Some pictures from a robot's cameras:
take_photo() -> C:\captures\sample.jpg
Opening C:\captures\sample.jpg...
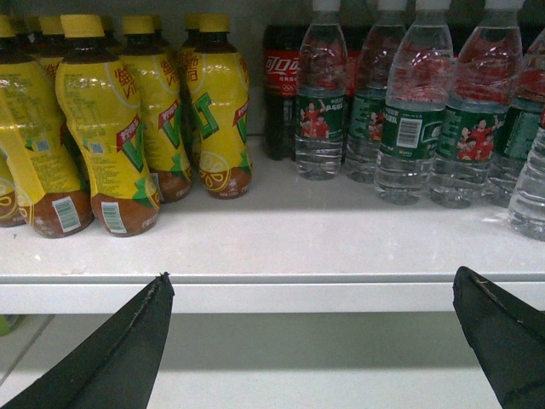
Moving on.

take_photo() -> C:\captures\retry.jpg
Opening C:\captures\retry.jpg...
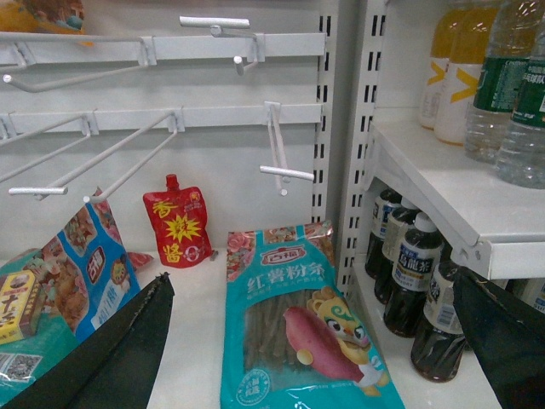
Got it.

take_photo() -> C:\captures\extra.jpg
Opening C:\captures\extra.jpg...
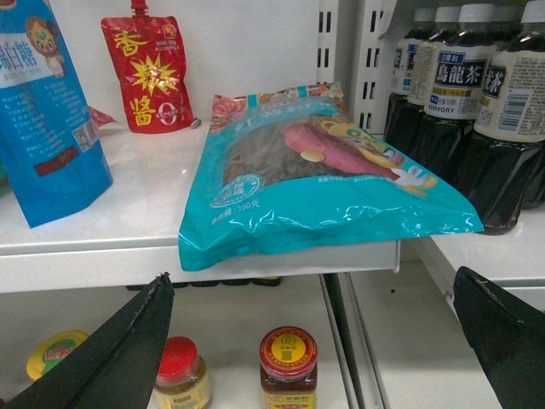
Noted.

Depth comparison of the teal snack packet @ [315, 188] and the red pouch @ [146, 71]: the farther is the red pouch.
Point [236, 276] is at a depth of 253 millimetres.
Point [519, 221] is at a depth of 373 millimetres.
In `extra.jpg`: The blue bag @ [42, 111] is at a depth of 265 millimetres.
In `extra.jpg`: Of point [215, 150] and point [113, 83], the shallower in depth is point [215, 150].
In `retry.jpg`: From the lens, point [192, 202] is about 577 millimetres away.
